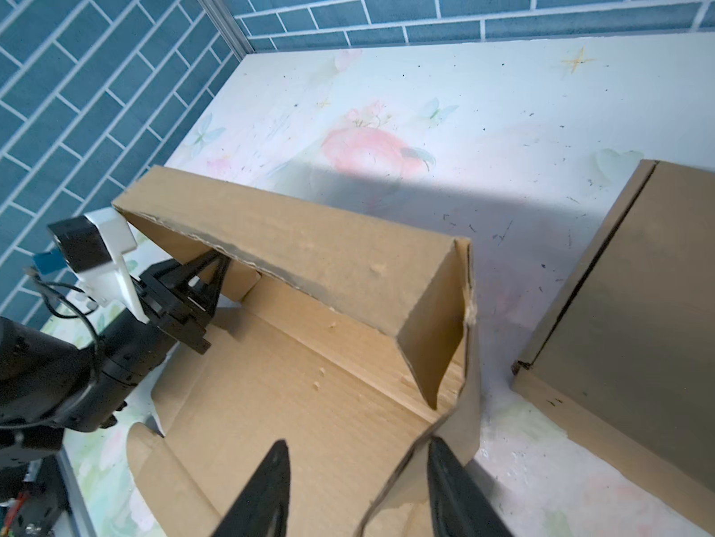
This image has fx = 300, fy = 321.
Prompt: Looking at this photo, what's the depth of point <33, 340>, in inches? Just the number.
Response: 8.8

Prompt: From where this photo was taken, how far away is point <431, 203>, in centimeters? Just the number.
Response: 33.2

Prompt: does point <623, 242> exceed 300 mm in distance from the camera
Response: No

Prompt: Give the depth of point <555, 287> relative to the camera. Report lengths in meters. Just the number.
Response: 0.251

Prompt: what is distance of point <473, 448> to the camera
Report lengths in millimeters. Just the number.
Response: 207

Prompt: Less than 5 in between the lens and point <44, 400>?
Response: No

